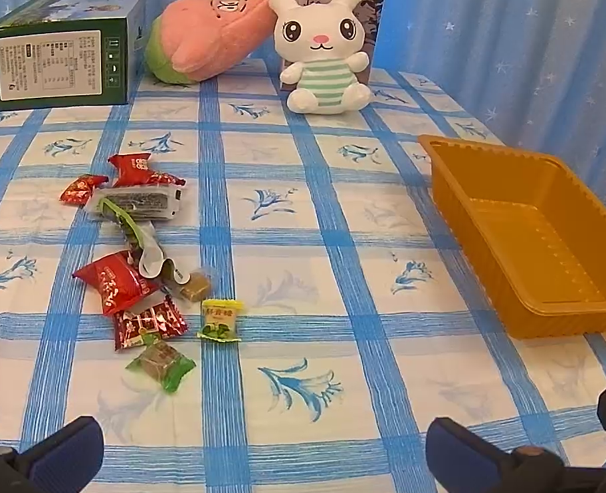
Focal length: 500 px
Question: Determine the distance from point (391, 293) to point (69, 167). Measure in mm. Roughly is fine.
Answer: About 368 millimetres

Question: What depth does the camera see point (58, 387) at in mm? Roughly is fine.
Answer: About 302 millimetres

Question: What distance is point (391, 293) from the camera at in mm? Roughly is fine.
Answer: About 432 millimetres

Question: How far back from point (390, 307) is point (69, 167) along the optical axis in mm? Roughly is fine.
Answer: About 87 millimetres

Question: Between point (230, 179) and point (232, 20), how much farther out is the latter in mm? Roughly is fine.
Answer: About 162 millimetres

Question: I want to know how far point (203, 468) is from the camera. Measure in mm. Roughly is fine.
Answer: About 278 millimetres

